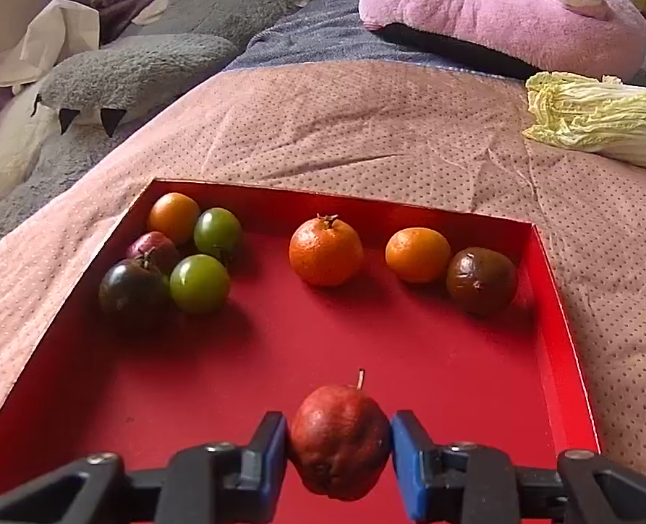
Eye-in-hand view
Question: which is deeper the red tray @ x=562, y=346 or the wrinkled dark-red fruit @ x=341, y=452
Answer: The red tray.

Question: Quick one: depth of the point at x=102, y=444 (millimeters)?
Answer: 210 mm.

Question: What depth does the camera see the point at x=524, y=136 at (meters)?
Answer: 0.456 m.

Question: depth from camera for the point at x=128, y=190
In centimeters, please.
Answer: 36.0 cm.

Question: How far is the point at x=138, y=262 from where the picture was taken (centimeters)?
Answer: 24.9 cm.

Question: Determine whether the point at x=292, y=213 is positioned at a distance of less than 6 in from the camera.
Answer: No.

